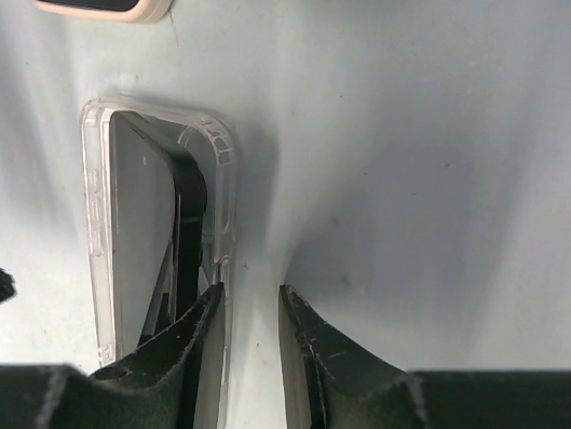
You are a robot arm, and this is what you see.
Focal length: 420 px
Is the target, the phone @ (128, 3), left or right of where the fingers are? It's left for the phone @ (128, 3).
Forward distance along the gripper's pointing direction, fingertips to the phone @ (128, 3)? Estimated 6.6 cm.
